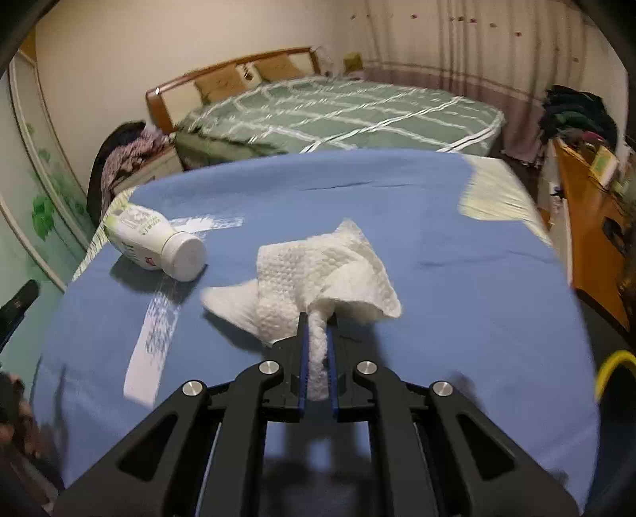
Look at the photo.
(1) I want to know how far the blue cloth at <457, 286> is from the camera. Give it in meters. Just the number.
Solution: 0.157
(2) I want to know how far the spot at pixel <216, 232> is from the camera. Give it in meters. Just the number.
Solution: 0.236
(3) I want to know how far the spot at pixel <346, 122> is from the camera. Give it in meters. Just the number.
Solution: 0.969
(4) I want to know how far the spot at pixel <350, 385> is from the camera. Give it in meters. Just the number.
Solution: 0.068
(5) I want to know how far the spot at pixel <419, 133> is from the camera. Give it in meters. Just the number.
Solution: 0.805
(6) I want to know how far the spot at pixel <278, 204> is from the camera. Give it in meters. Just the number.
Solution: 0.248
